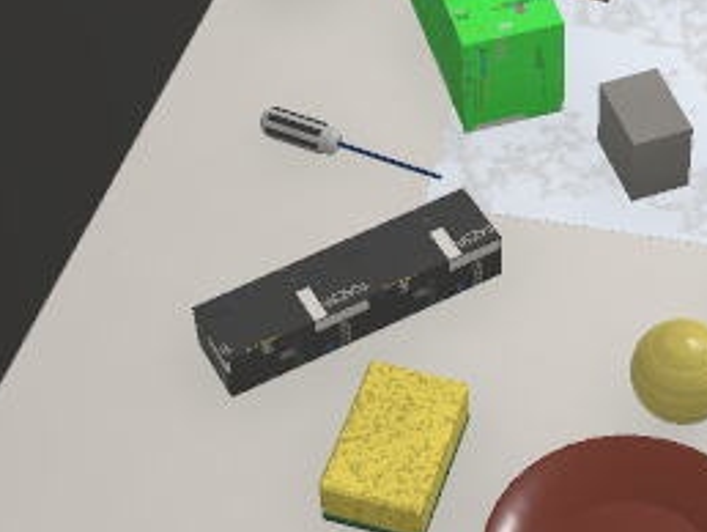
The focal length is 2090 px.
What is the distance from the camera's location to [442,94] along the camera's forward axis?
1.31 m

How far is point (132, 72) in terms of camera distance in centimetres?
172.6

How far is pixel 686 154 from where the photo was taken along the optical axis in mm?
1227

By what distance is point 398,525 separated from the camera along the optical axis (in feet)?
3.59

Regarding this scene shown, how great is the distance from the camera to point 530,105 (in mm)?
1282

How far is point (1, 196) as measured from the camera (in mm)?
1535

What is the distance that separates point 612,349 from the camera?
1.18 metres

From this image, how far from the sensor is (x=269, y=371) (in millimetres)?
1170
